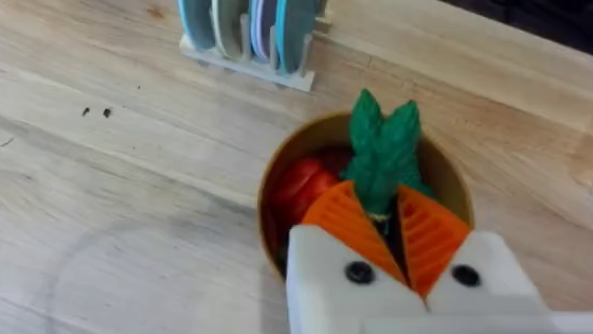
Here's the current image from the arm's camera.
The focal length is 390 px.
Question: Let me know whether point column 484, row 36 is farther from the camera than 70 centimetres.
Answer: No

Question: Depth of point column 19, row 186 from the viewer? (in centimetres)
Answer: Around 32.0 centimetres.

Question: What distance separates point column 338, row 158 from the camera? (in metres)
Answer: The camera is 0.297 metres from point column 338, row 158.

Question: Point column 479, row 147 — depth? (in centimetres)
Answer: 37.2 centimetres.

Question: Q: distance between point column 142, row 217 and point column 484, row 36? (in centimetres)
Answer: They're about 37.7 centimetres apart.

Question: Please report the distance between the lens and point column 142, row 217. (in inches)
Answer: 12.7 inches, roughly.

